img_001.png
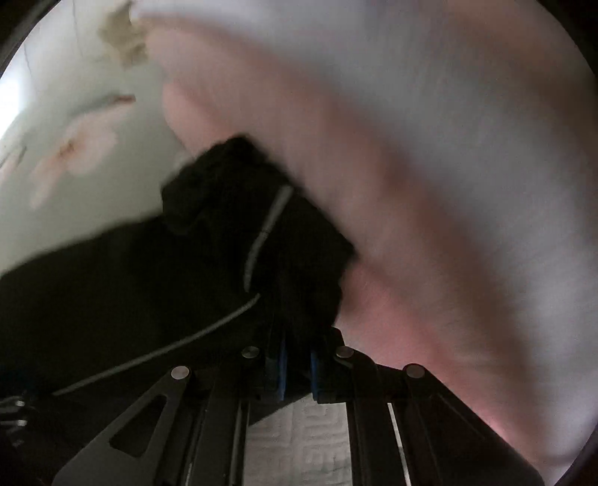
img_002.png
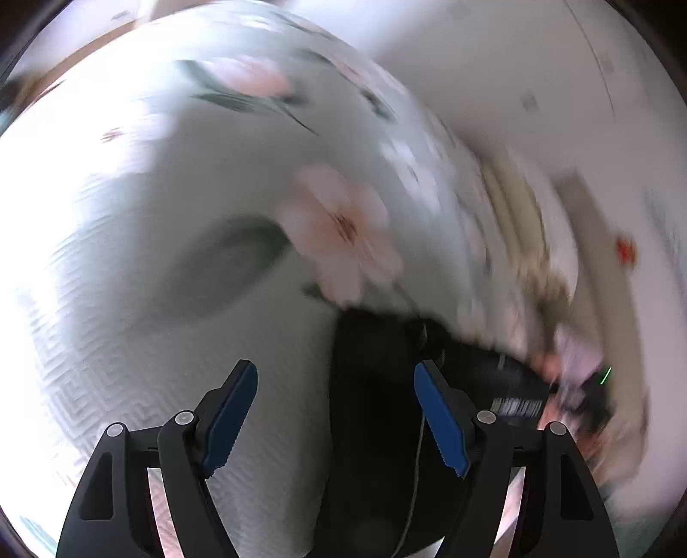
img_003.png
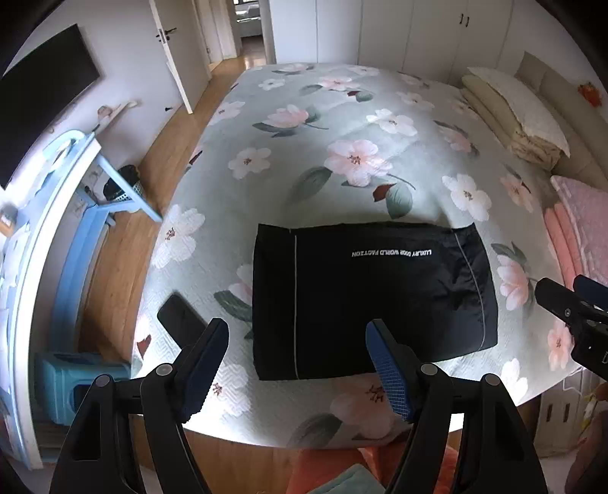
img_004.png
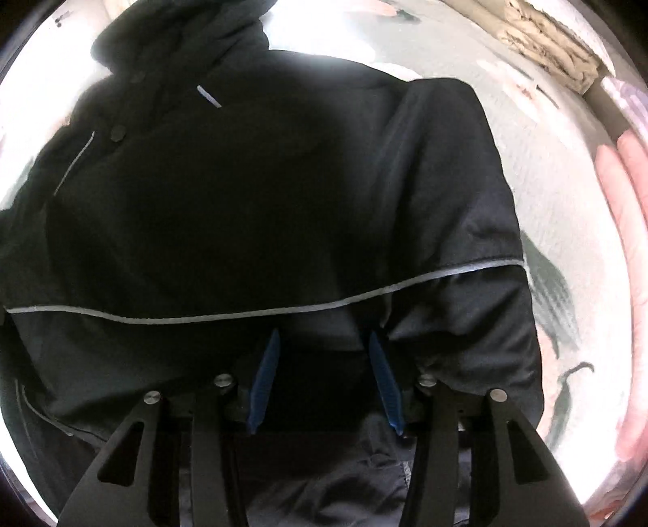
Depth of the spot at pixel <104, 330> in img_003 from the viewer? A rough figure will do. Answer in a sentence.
I'd estimate 40 inches.
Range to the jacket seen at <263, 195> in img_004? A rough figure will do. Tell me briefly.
5 inches.
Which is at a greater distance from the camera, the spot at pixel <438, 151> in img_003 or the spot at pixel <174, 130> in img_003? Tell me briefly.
The spot at pixel <174, 130> in img_003.
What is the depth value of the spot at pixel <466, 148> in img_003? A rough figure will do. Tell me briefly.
Maybe 29 inches.
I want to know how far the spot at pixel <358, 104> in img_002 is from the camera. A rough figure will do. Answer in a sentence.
The depth is 23 inches.
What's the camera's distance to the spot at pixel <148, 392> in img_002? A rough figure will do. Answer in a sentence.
It's 7 inches away.
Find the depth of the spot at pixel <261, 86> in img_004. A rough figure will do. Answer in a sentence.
It's roughly 5 inches from the lens.
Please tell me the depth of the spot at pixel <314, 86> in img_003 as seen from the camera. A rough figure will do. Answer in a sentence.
The spot at pixel <314, 86> in img_003 sits about 36 inches away.
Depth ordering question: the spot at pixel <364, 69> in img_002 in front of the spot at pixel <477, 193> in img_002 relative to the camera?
Yes
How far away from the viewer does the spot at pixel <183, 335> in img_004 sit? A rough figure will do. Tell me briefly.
Roughly 4 inches.
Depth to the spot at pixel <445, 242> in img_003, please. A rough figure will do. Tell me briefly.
Looks like 19 inches.
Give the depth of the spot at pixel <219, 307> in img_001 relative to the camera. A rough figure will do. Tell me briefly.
5 inches or so.
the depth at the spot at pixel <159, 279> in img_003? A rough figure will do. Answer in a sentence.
It's roughly 21 inches from the lens.
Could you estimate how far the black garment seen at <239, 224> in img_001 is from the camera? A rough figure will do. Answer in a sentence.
The black garment seen at <239, 224> in img_001 sits about 4 inches away.
